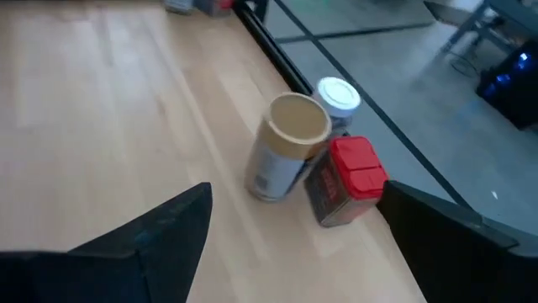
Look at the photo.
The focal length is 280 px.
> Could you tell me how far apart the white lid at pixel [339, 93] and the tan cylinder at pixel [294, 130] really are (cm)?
Just about 7.3 centimeters.
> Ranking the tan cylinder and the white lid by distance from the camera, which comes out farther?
The white lid is deeper.
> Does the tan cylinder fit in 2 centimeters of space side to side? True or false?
False.
